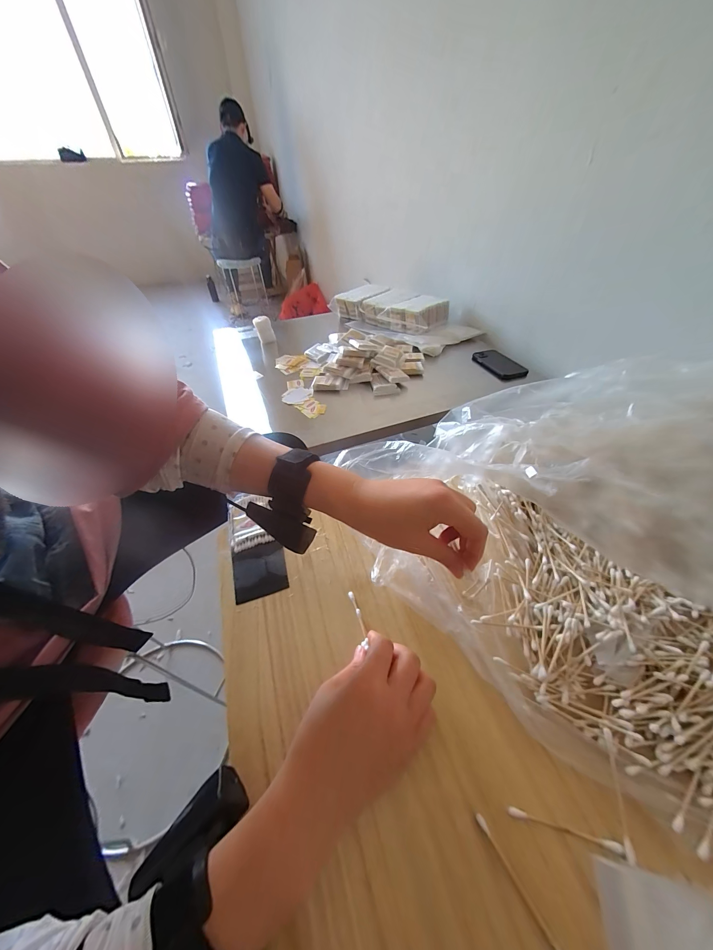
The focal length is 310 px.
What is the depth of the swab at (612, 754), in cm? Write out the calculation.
Edges: (606, 726), (630, 866)
True size ~ 10.4 cm
Size in the image = sqrt((630 - 606)**2 + (866 - 726)**2) = 142 px
Depth = focal length * true size / size in the image = 310 * 10.4 / 142 = 22.7 cm
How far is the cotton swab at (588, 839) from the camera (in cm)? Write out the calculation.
Edges: (506, 809), (626, 852)
True size ~ 8.9 cm
Size in the image = sqrt((626 - 506)**2 + (852 - 809)**2) = 127 px
Depth = focal length * true size / size in the image = 310 * 8.9 / 127 = 21.7 cm
